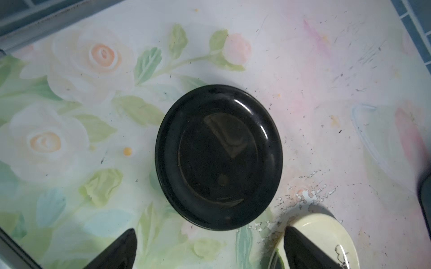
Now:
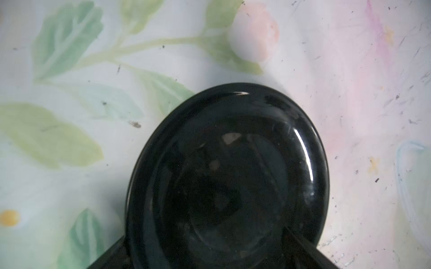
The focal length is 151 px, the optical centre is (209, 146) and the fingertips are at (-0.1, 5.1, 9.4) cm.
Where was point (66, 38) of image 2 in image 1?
[146, 65]
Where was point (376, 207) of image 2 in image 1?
[345, 151]
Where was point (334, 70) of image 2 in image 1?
[290, 63]
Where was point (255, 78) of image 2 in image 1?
[241, 73]
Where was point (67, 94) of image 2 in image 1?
[148, 90]
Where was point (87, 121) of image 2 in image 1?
[158, 102]
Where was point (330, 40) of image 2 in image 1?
[284, 46]
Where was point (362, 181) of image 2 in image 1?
[328, 132]
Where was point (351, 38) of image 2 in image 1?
[298, 43]
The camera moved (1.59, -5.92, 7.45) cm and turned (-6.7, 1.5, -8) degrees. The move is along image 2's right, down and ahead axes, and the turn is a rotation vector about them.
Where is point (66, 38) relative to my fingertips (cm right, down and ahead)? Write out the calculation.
In image 1: (146, 65)
Lens distortion: small
With the camera's turn undone = (146, 65) rotated by (6.7, -1.5, 8) degrees = (150, 30)
Shift in x = 150 - 66 = 84 px
Pixels from centre = 150 - 209 = -59 px
Depth = (focal length * move right - pixels from centre * move ahead) / shift = (151 * 1.59 - (-59) * 7.45) / 84 = (240.09 - (-439.55)) / 84 = 679.64 / 84 = 8.1 cm
Right of the camera ≈ -7.7 cm
Down from the camera ≈ -5.5 cm
Offset = (right, down, depth) - fingertips = (-7.7, -5.5, 8.1) - (-0.1, 5.1, 9.4) = (-7.6, -10.6, -1.3) cm
Would closing now pinch that exact spot? no
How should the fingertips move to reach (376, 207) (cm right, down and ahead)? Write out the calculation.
In image 1: (345, 151)
Lens distortion: small
With the camera's turn undone = (345, 151) rotated by (6.7, -1.5, 8) degrees = (337, 152)
Shift in y = 152 - 207 = -55 px
Pixels from centre = 152 - 146 = 6 px
Depth = (focal length * move down - pixels from centre * move ahead) / shift = (151 * (-5.92) - 6 * 7.45) / (-55) = (-893.92 - 44.7) / (-55) = -938.62 / (-55) = 17.1 cm
Right of the camera ≈ 19.0 cm
Down from the camera ≈ 6.4 cm
Offset = (right, down, depth) - fingertips = (19.0, 6.4, 17.1) - (-0.1, 5.1, 9.4) = (19.1, 1.3, 7.7) cm
Would closing now pinch that exact spot? no
